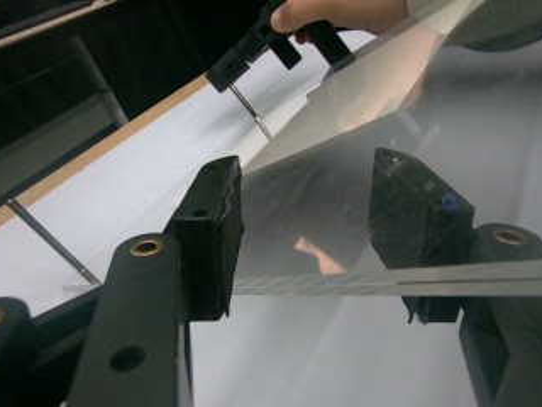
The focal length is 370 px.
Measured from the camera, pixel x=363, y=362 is 16.0 centimetres away.
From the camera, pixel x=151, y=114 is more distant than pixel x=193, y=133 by 15.5 centimetres.
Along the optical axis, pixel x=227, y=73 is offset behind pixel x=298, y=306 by 15.2 centimetres.
